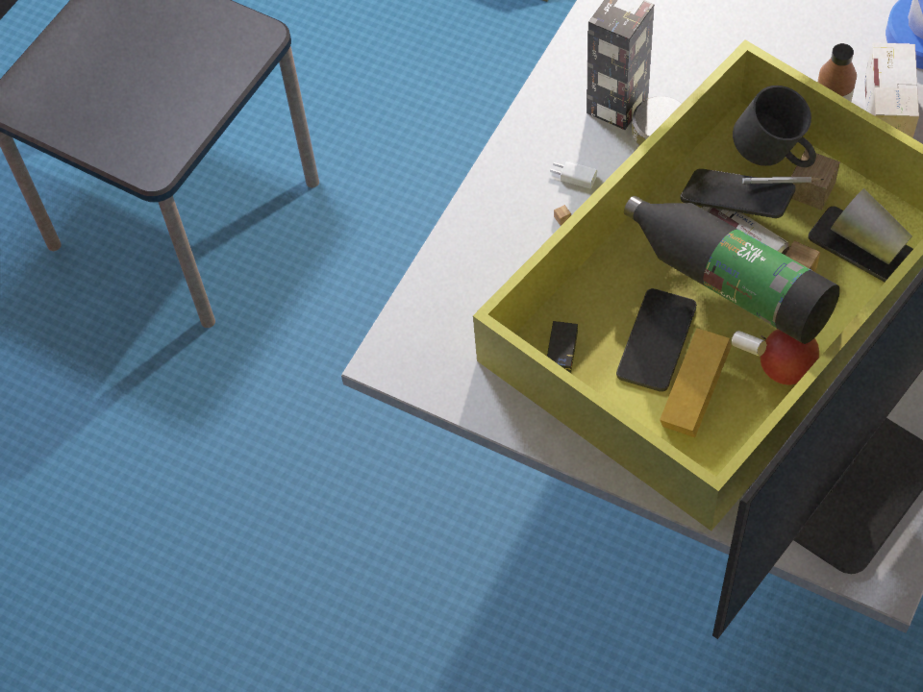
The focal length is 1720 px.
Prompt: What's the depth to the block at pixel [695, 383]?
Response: 2.27 meters

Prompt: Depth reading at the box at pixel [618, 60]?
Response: 2.42 meters

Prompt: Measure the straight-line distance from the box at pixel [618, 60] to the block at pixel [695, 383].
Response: 0.48 meters

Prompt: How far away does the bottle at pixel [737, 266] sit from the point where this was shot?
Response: 2.24 meters

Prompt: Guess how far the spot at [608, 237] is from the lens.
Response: 2.45 meters

